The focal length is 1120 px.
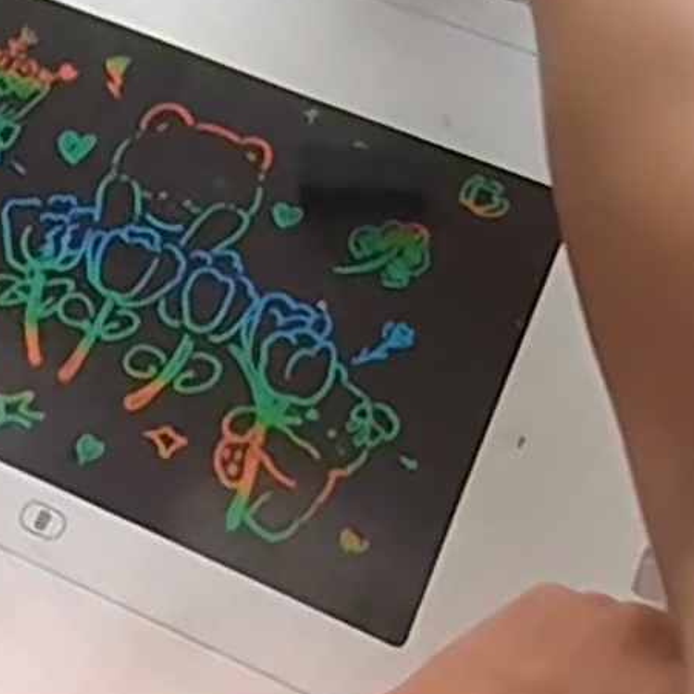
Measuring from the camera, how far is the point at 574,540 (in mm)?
325

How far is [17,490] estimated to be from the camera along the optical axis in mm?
329

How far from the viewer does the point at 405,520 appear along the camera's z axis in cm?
32.9

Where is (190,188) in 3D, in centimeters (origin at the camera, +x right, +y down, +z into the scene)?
(-5.0, -5.1, 35.5)

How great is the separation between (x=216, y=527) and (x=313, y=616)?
37mm

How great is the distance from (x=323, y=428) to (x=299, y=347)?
0.026m

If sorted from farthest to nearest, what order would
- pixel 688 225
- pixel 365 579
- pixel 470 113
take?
pixel 470 113 > pixel 365 579 > pixel 688 225

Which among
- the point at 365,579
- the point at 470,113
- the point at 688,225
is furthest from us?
the point at 470,113

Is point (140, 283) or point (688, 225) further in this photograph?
point (140, 283)

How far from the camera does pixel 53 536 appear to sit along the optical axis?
32.6cm

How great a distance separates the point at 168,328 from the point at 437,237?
8.8cm

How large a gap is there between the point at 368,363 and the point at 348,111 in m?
0.086

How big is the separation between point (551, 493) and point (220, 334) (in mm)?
108

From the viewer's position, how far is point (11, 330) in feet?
1.122

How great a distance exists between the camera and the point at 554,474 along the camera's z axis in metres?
0.331

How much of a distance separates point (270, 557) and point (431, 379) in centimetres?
7.0

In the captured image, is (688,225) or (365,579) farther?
(365,579)

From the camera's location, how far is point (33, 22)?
37.2 centimetres

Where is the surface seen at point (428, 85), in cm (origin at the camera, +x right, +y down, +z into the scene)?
(2.7, -8.7, 36.8)

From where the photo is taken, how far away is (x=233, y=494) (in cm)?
32.9

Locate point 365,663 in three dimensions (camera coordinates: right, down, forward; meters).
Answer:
(0.005, 0.086, 0.320)

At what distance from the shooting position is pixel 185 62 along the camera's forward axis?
366 mm

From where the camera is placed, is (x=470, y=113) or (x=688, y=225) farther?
(x=470, y=113)
